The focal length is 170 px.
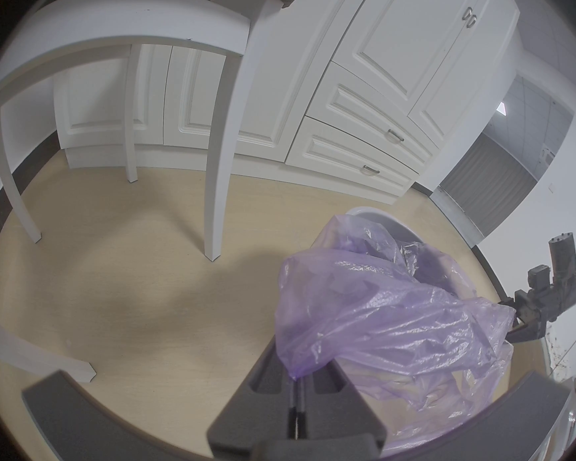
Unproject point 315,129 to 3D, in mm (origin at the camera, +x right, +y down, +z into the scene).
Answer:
(89, -337, 525)

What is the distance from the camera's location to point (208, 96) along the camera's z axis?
0.372 meters

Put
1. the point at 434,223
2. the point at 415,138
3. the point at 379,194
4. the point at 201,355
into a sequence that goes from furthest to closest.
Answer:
1. the point at 434,223
2. the point at 379,194
3. the point at 415,138
4. the point at 201,355

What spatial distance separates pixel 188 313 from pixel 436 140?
3.853 ft

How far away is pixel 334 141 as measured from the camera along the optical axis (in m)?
0.571

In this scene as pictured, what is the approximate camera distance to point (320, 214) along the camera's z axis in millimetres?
617

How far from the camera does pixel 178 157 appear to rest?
1.584 ft

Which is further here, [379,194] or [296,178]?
[379,194]

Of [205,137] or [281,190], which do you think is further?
[281,190]

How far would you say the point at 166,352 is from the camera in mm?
204

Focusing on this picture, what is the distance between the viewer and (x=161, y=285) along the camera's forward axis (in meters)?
0.274

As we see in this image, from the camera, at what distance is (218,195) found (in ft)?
0.791

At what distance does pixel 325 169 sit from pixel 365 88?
13.00 inches

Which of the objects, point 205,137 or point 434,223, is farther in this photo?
point 434,223

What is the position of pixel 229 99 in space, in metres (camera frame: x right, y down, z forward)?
(-0.062, -0.137, 0.151)

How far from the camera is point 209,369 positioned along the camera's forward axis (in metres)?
0.213

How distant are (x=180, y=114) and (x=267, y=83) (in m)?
0.251

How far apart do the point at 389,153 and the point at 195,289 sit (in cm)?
85.9

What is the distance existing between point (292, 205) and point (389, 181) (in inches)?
23.03

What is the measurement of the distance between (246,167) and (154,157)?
0.314 meters

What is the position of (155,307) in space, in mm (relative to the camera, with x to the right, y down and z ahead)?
(-236, 132, 244)

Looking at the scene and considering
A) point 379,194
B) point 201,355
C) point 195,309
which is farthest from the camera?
point 379,194

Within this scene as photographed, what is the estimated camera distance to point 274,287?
14.20 inches
